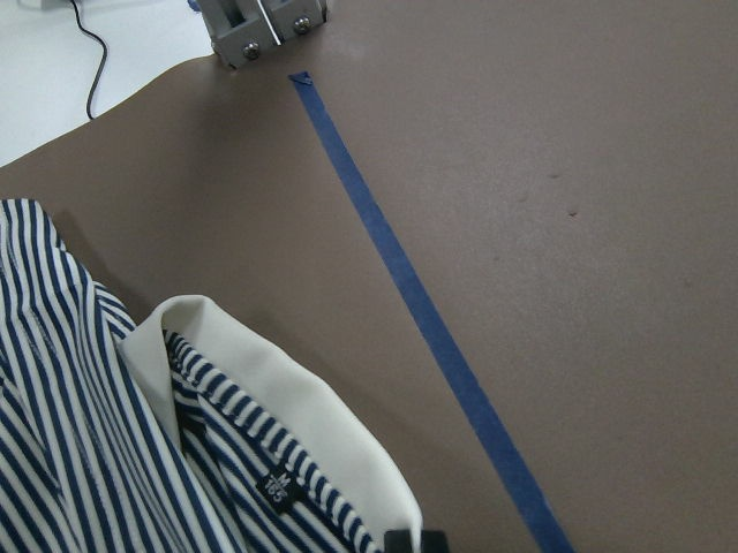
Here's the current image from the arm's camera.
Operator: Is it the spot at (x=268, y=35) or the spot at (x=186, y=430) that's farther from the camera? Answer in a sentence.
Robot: The spot at (x=268, y=35) is farther.
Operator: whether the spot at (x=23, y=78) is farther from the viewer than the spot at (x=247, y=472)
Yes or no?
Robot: Yes
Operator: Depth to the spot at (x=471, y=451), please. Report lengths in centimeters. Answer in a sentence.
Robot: I'd say 18.8 centimeters.
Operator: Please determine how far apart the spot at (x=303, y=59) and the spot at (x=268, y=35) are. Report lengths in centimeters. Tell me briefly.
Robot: Best guess: 2.4 centimeters.
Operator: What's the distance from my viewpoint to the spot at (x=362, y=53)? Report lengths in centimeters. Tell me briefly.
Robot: Around 30.4 centimeters.
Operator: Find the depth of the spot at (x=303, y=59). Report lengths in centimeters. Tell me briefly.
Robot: Looks like 31.0 centimeters.
